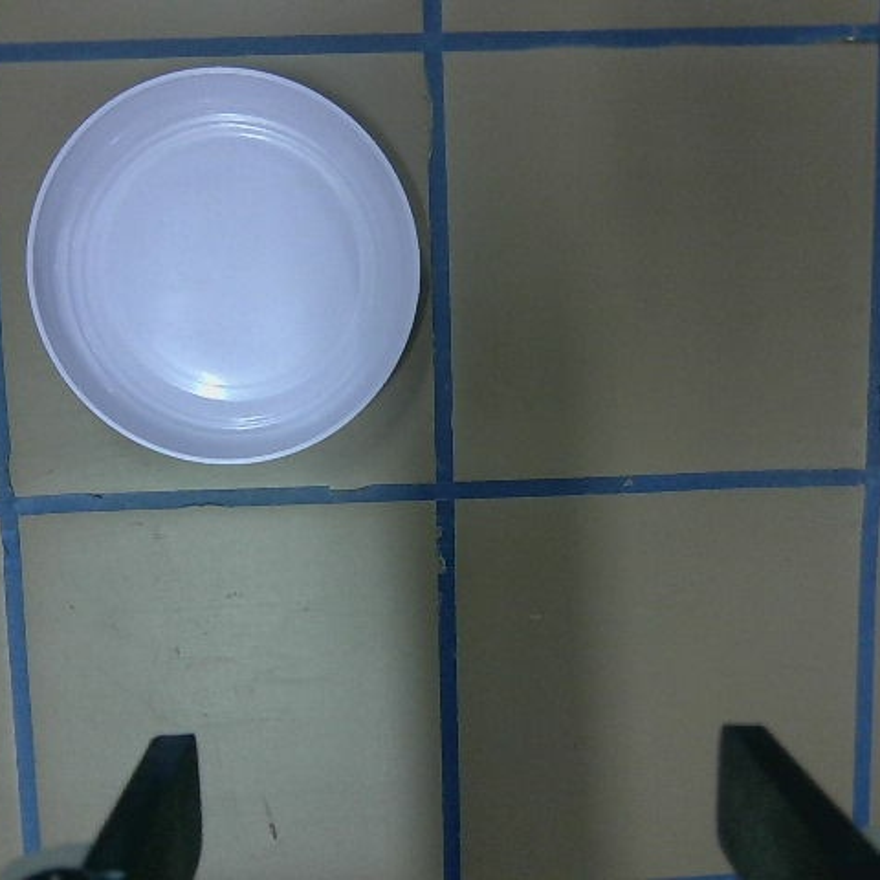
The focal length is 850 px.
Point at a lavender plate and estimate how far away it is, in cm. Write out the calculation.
Location: (222, 261)
Opposite edges: (223, 66), (223, 462)
Size in pixels = 462 - 66 = 396 px
Real size ≈ 19.9 cm
Distance from the camera = focal length × real size / size in pixels = 850 × 19.9 / 396 = 42.7 cm
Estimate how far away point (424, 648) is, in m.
0.483
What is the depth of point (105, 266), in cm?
45.0
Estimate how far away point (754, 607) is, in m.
0.485
